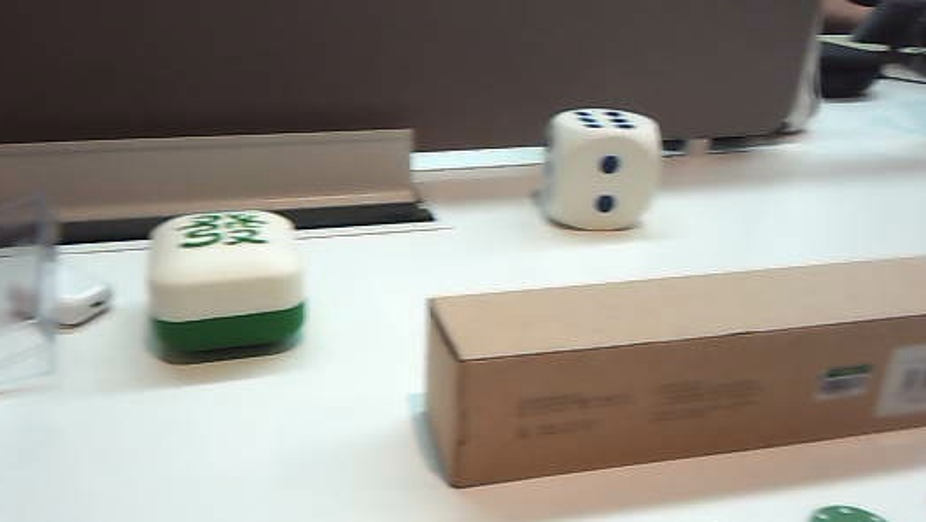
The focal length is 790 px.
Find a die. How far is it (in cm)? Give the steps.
Position in the image: (603, 151)
Edges: (595, 228), (608, 110)
Size in pixels = √((608 - 595)² + (228 - 110)²) = 119 px
Real size ≈ 10.0 cm
Depth = focal length · real size / size in pixels = 790 · 10.0 / 119 = 66.4 cm
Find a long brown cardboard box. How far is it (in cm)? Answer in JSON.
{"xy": [587, 377], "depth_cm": 35.0}
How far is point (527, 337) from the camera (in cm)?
35.1
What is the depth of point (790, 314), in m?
0.377
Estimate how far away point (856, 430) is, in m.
0.402
